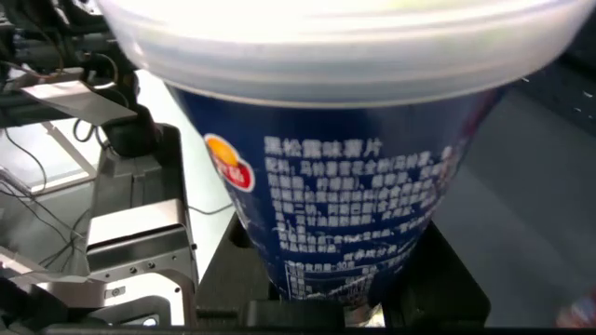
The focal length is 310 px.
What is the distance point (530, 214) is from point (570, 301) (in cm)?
8.3

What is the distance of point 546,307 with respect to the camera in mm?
242

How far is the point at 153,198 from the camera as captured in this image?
0.498m

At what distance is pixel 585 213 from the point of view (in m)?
0.297

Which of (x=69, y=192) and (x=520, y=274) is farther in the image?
(x=69, y=192)

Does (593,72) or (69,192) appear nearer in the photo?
(593,72)

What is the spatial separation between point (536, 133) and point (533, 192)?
0.102 m

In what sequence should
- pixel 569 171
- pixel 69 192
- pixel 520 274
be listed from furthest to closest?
1. pixel 69 192
2. pixel 569 171
3. pixel 520 274

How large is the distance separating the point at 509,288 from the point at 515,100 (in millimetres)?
284

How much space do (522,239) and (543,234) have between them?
2.2 centimetres

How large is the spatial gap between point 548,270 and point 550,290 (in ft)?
0.062

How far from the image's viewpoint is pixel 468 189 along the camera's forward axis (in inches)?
12.71

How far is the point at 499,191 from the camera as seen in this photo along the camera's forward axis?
0.319 meters

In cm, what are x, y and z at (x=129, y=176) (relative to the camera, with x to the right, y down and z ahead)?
(-28.6, 1.8, 52.8)

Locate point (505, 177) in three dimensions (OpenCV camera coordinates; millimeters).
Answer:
(229, 12, 331)

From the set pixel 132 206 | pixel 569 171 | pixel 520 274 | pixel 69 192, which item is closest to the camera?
pixel 520 274

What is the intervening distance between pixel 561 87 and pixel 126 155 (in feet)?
2.185

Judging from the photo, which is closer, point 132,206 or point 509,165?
point 509,165

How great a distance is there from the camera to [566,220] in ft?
0.963

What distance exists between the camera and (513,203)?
0.308 m

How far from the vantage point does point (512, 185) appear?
323mm

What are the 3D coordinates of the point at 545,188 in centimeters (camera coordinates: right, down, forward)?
(26.4, 2.4, 31.9)

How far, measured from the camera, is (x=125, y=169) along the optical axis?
1.763ft
